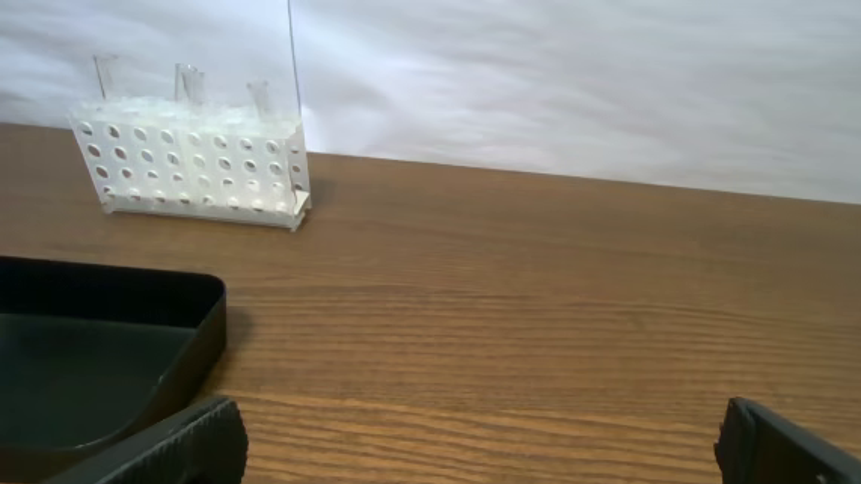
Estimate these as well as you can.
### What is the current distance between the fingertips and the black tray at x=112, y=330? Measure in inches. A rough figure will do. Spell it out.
thirteen inches

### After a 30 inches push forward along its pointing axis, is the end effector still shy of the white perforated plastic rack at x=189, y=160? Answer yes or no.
no

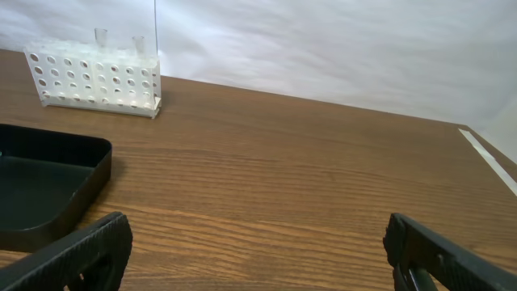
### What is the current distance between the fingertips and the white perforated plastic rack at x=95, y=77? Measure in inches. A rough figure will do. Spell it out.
seventeen inches

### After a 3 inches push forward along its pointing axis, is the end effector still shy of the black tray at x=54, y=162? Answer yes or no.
yes

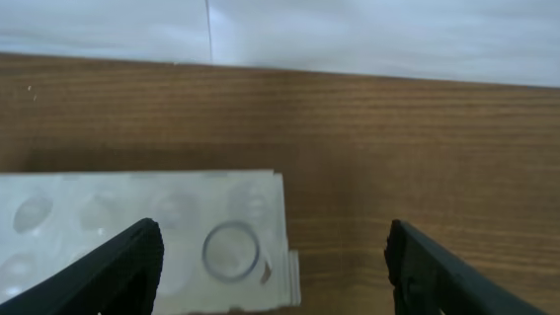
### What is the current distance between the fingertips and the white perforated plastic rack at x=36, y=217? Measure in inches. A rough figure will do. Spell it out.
four inches

